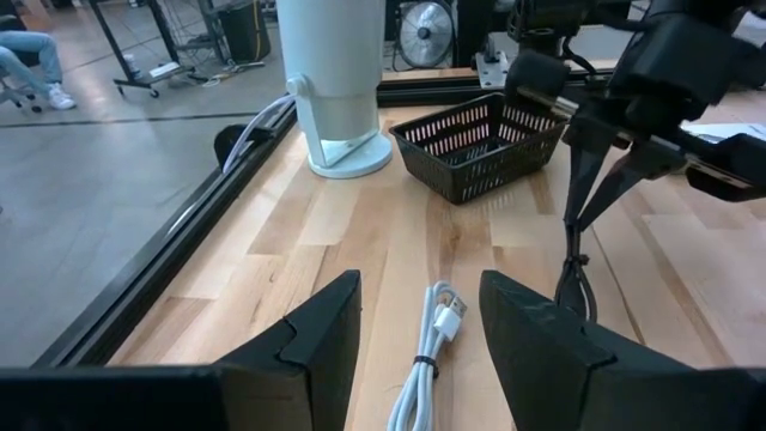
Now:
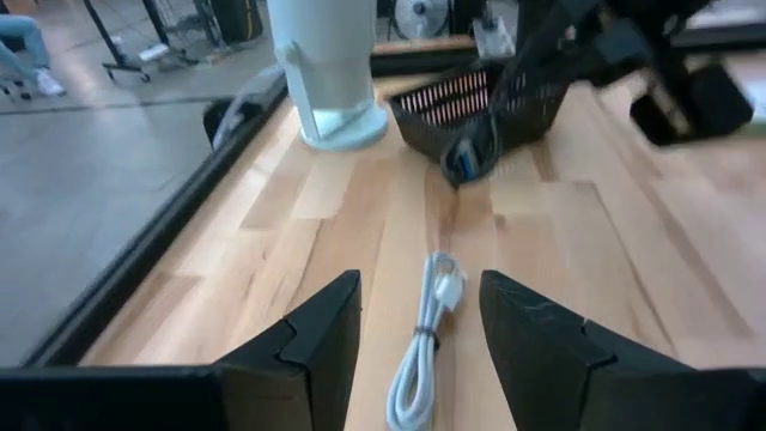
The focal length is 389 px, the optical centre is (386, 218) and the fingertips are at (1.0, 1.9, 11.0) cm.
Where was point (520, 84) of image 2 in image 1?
[519, 119]
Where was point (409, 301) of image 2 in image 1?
[410, 330]
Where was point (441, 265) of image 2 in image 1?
[441, 295]
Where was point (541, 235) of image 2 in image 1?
[537, 267]
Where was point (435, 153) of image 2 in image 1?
[437, 184]
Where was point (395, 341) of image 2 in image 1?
[396, 371]
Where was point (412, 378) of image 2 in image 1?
[412, 406]
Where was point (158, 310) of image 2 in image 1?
[167, 333]
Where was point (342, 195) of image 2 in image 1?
[348, 222]
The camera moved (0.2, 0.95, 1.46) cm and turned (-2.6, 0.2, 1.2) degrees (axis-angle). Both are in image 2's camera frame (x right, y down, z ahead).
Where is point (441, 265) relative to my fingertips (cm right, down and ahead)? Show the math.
In image 1: (441, 295)
Lens distortion: small
Without the rotation = (441, 295) rotated by (2.6, -0.2, -1.2) degrees = (441, 276)
Shift in y = 276 - 265 = 11 px
Pixels from centre = 276 - 218 = 58 px
Depth = (focal length * move down - pixels from centre * move ahead) / shift = (389 * 0.95 - 58 * 1.46) / 11 = (369.55 - 84.68) / 11 = 284.87 / 11 = 25.9 cm
Right of the camera = (x - centre x) * depth / focal length = (441 - 386) * 25.9 / 389 = 3.7 cm
Down from the camera = (y - centre y) * depth / focal length = (265 - 218) * 25.9 / 389 = 3.1 cm
Offset = (right, down, depth) - fingertips = (3.7, 3.1, 25.9) - (1.0, 1.9, 11.0) = (2.7, 1.2, 14.9) cm
Between the fingers? no
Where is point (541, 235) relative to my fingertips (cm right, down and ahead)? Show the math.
In image 1: (537, 267)
Lens distortion: small
Without the rotation = (537, 267) rotated by (2.6, -0.2, -1.2) degrees = (536, 246)
Shift in y = 246 - 235 = 11 px
Pixels from centre = 246 - 218 = 28 px
Depth = (focal length * move down - pixels from centre * move ahead) / shift = (389 * 0.95 - 28 * 1.46) / 11 = (369.55 - 40.88) / 11 = 328.67 / 11 = 29.9 cm
Right of the camera = (x - centre x) * depth / focal length = (541 - 386) * 29.9 / 389 = 11.9 cm
Down from the camera = (y - centre y) * depth / focal length = (235 - 218) * 29.9 / 389 = 1.3 cm
Offset = (right, down, depth) - fingertips = (11.9, 1.3, 29.9) - (1.0, 1.9, 11.0) = (10.9, -0.6, 18.9) cm
Between the fingers? no
